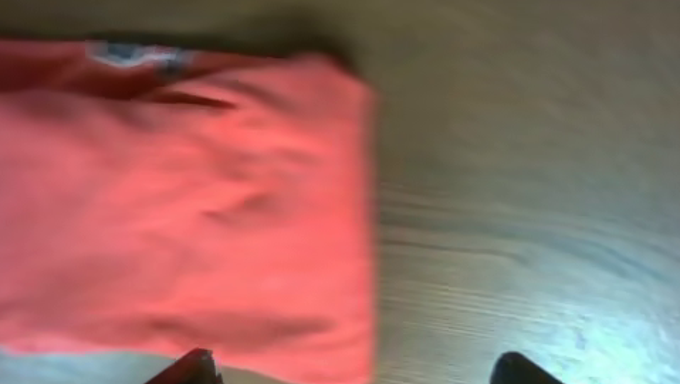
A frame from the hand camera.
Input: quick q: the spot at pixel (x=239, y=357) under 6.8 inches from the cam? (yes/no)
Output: no
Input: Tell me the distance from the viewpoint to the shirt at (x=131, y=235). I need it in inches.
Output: about 9.1 inches
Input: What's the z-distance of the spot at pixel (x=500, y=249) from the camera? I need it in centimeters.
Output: about 20.8 centimeters
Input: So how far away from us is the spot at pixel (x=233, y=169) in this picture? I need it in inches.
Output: about 8.3 inches
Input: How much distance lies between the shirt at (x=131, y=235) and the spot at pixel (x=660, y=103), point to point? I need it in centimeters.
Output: about 24.4 centimeters
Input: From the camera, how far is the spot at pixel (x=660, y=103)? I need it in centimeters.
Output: about 18.1 centimeters
